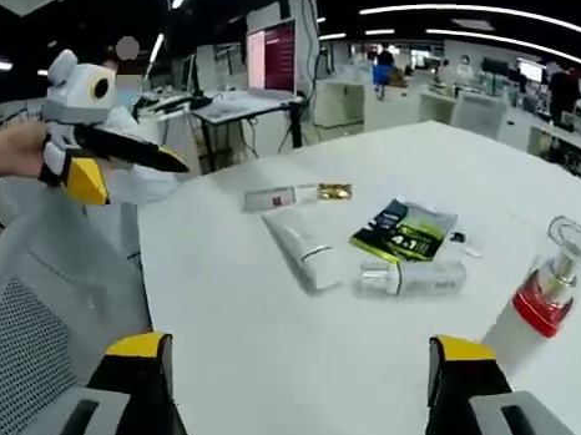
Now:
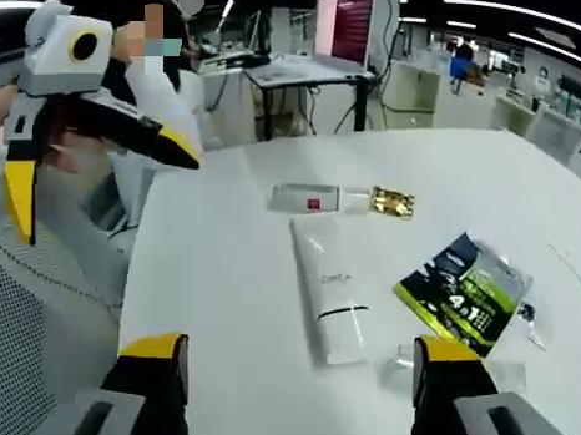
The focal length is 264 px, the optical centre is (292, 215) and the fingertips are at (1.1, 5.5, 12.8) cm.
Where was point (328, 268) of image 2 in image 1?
[299, 236]
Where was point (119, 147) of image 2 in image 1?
[125, 163]
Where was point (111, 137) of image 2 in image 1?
[119, 156]
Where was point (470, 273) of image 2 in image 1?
[404, 221]
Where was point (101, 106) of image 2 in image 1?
[111, 133]
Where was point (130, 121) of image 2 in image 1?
[134, 143]
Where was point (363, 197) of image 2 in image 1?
[313, 190]
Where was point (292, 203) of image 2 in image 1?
[261, 204]
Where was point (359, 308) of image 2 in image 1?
[327, 248]
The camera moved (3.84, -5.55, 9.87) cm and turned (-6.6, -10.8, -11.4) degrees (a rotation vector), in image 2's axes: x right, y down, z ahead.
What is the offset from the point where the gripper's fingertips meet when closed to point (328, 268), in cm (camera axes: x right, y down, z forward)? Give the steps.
Match in image 1: (299, 236)
Lens distortion: small
Corrected for the turn = (299, 236) rotated by (6.6, 10.8, 11.4) degrees = (348, 212)
Parallax in y = 212 - 268 = -56 px
Pixels from centre = 212 - 215 = -3 px
Depth = (focal length * move down - pixels from centre * move ahead) / parallax = (264 * (-5.55) - (-3) * 9.87) / (-56) = (-1465.2 - (-29.61)) / (-56) = -1435.59 / (-56) = 25.6 cm
Right of the camera = (x - centre x) * depth / focal length = (328 - 292) * 25.6 / 264 = 3.5 cm
Down from the camera = (y - centre y) * depth / focal length = (268 - 215) * 25.6 / 264 = 5.1 cm
From the fingertips = (right, down, depth) - fingertips = (3.5, 5.1, 25.6) - (1.1, 5.5, 12.8) = (2.4, -0.4, 12.8) cm
Between the fingers? no
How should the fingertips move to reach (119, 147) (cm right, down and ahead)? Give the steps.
Match in image 1: (125, 163)
Lens distortion: too large to triangulate
Estimated depth ≈ 19.1 cm
Right of the camera ≈ -15.4 cm
Down from the camera ≈ -6.1 cm
From the fingertips = (right, down, depth) - fingertips = (-15.4, -6.1, 19.1) - (1.1, 5.5, 12.8) = (-16.5, -11.6, 6.3) cm
Between the fingers? no
